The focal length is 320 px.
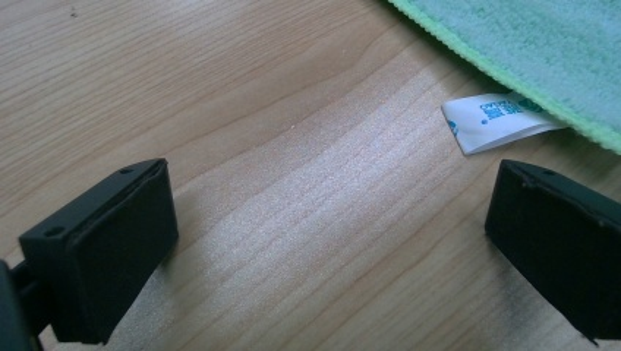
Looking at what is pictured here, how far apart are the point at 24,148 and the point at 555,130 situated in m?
0.182

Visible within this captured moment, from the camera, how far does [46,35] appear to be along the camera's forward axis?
0.125 meters

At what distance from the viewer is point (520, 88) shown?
0.353 ft

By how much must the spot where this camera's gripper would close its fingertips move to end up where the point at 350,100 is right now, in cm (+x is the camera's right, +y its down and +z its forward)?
(0.5, -2.9, 0.3)

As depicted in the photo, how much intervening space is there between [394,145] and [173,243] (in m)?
0.076

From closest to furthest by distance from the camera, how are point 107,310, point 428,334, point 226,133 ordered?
point 107,310 < point 428,334 < point 226,133

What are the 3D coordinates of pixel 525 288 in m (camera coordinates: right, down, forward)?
(0.061, 0.032, 0.090)

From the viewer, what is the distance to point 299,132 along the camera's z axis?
0.358ft

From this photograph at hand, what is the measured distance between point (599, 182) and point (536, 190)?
5.6 centimetres

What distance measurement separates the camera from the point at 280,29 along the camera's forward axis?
127 millimetres

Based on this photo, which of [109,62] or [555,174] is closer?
[555,174]

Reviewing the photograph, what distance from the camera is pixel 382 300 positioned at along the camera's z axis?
0.291 ft

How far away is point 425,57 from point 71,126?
0.131m

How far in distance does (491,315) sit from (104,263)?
0.314 ft

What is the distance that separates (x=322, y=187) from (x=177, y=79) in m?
0.068

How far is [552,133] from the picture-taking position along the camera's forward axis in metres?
0.110

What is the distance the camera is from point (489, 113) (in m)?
0.108

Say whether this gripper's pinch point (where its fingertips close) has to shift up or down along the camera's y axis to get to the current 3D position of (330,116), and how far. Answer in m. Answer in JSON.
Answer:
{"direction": "up", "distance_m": 0.023}

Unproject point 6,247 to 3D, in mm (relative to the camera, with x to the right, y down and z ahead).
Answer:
(-90, 21, 93)

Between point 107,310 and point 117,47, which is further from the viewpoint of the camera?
point 117,47

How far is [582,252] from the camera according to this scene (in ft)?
0.200

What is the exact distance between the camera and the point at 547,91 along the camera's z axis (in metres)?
0.108

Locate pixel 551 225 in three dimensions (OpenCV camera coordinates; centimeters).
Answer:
(5.1, 1.1, 6.7)

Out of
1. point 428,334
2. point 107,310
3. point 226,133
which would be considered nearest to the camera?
point 107,310

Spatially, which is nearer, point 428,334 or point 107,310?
point 107,310

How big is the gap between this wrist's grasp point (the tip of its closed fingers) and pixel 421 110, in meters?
0.039

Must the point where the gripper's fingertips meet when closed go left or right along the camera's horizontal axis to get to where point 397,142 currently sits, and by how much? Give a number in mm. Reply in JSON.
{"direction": "right", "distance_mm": 20}
